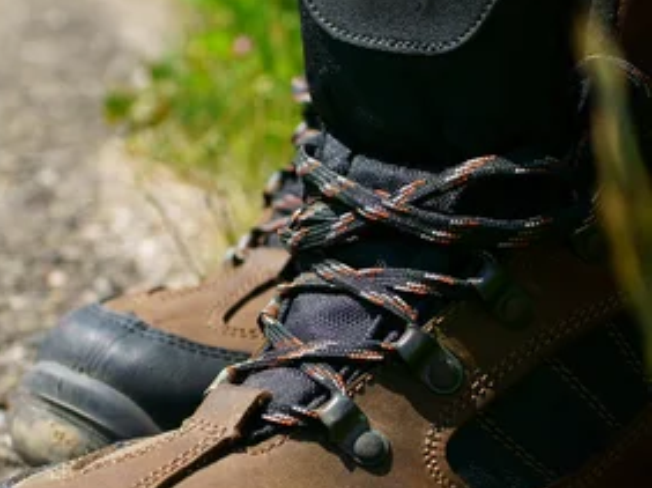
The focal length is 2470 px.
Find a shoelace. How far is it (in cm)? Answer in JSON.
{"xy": [405, 285], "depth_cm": 71.5}
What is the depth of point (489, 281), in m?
0.712
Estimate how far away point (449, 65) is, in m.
0.715
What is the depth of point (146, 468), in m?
0.704
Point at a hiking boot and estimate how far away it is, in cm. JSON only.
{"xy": [153, 343], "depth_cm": 83.1}
